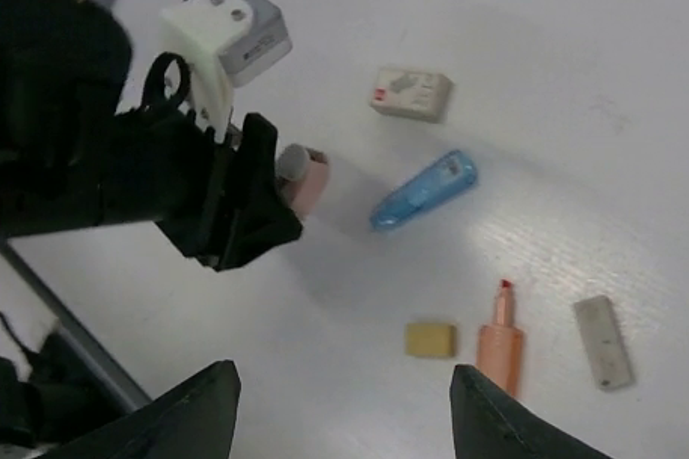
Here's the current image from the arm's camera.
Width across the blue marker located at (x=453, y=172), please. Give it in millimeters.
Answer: 26 mm
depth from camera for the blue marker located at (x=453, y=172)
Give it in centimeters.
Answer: 40.9 cm
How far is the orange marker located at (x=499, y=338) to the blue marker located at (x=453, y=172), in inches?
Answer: 4.7 in
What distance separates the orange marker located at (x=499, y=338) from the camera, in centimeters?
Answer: 38.2 cm
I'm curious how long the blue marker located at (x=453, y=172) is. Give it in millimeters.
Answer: 86 mm
